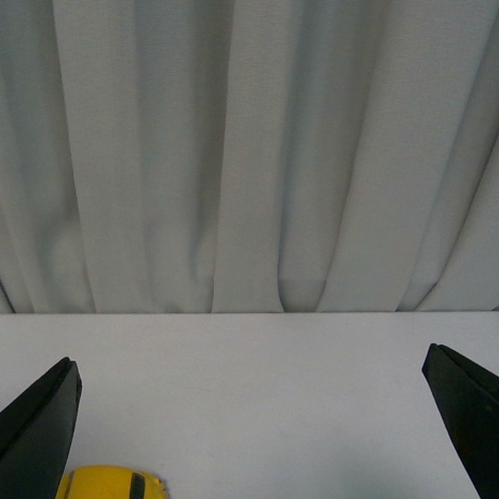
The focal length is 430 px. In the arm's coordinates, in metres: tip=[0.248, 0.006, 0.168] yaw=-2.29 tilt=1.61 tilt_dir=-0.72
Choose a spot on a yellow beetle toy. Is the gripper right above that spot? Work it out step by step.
Yellow beetle toy: pixel (110, 493)
Spot straight below the gripper: below the image
Error right in the image ≈ -0.076 m
Error up in the image ≈ 0.120 m
Image right, in the arm's axes = (cos(yaw), sin(yaw)) = (cos(-2.29), sin(-2.29)) = (-0.659, -0.752)
Image up, in the arm's axes = (-sin(yaw), cos(yaw)) = (0.752, -0.659)
Move = error right · image right + error up · image up = -0.076 · (-0.659, -0.752) + 0.120 · (0.752, -0.659) = (0.140, -0.022) m
New position = tip + move = (0.248, 0.006) + (0.140, -0.022) = (0.388, -0.016) m
Distance to move = √(0.140² + (-0.022)²) = 0.142 m
Lined up (within 0.02 m)? 0.142 ≥ 0.02, so no
